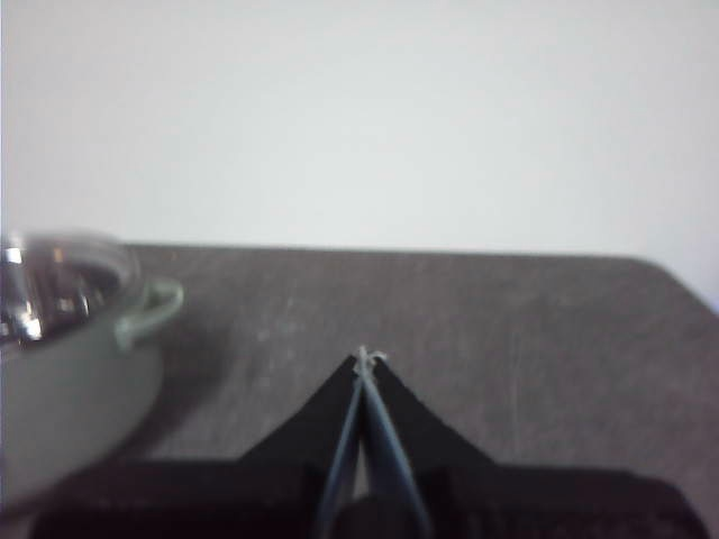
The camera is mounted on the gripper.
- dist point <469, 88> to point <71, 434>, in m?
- 0.605m
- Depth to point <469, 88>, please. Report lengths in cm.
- 69.4cm from the camera.
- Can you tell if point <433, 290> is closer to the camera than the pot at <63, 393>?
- No.
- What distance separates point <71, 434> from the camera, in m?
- Depth: 0.343m.
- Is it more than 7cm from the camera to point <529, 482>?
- No.
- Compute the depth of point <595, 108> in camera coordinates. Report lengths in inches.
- About 27.3in.
